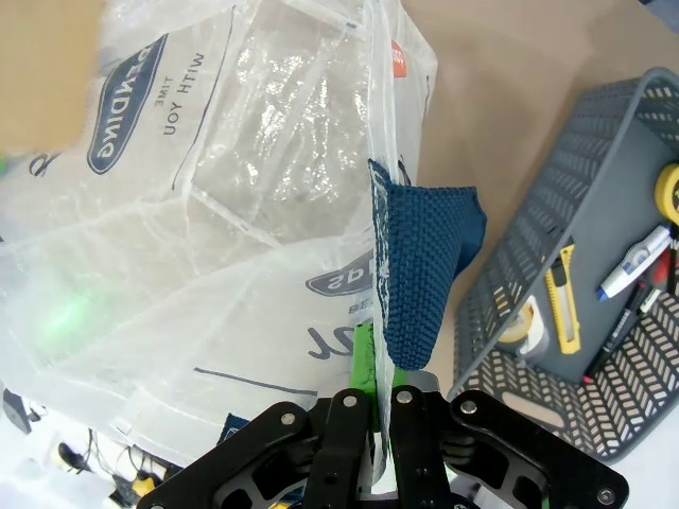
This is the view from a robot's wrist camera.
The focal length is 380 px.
Which is the more faraway one, the surface at (581, 286) or the surface at (614, 164)? -> surface at (581, 286)
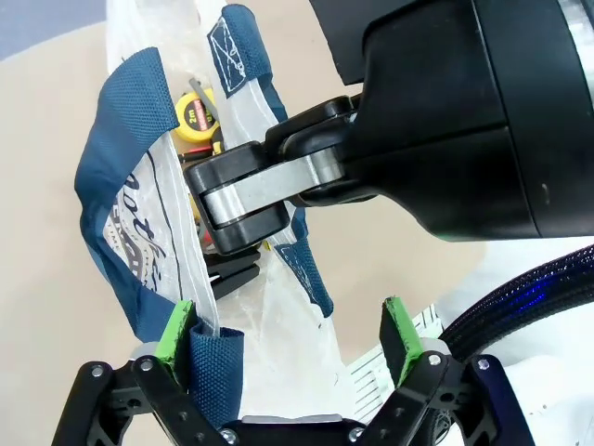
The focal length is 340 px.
Which is the more faraway one, the surface at (520, 432) or the surface at (18, 159)? -> surface at (18, 159)
